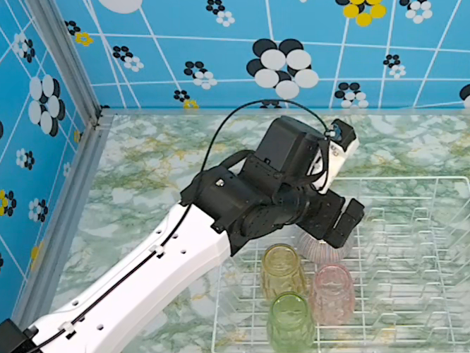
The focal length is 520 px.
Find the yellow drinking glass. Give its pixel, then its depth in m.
(282, 271), 0.843 m
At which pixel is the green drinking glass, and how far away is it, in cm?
(292, 329), 79.1 cm
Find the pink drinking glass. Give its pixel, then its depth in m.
(333, 294), 0.829 m
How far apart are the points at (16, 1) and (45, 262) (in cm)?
50.4
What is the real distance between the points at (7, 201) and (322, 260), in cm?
58.4
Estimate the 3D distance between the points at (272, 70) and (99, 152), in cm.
42.8
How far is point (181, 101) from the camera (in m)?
1.245
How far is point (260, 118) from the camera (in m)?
1.218
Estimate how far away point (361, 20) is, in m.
1.087
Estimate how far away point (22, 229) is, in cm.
104.4
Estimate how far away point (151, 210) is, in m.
1.058
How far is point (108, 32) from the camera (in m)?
1.096
